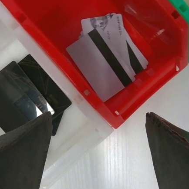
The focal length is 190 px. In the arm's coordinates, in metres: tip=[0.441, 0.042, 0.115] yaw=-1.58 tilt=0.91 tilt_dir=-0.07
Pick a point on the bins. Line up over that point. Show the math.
Bins: at (98, 115)
Spot straight below the gripper: (96, 112)
Gap right in the image: about 0.003 m
Gap up in the image: about -0.003 m
Image right, in the arm's axes = (cos(yaw), sin(yaw)) = (cos(-1.58), sin(-1.58)) = (-0.009, -1.000)
Image up, in the arm's axes = (-sin(yaw), cos(yaw)) = (1.000, -0.009)
Move = gap right * image right + gap up * image up = 0.003 * (-0.009, -1.000) + (-0.003) * (1.000, -0.009) = (-0.003, -0.003) m
Goal = tip + move = (0.441, 0.042) + (-0.003, -0.003) = (0.438, 0.039) m
Distance to move = sqrt((-0.003)^2 + (-0.003)^2) = 0.004 m
Lined up before moving (within 0.02 m)? 0.004 < 0.02, so yes
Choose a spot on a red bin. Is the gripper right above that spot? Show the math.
Red bin: at (46, 16)
Spot straight below the gripper: (96, 112)
Gap right in the image: about -0.059 m
Gap up in the image: about 0.119 m
Image right, in the arm's axes = (cos(yaw), sin(yaw)) = (cos(-1.58), sin(-1.58)) = (-0.009, -1.000)
Image up, in the arm's axes = (-sin(yaw), cos(yaw)) = (1.000, -0.009)
Move = gap right * image right + gap up * image up = -0.059 * (-0.009, -1.000) + 0.119 * (1.000, -0.009) = (0.120, 0.058) m
Goal = tip + move = (0.441, 0.042) + (0.120, 0.058) = (0.561, 0.100) m
Distance to move = sqrt(0.120^2 + 0.058^2) = 0.133 m
Lined up (within 0.02 m)? 0.133 >= 0.02, so no
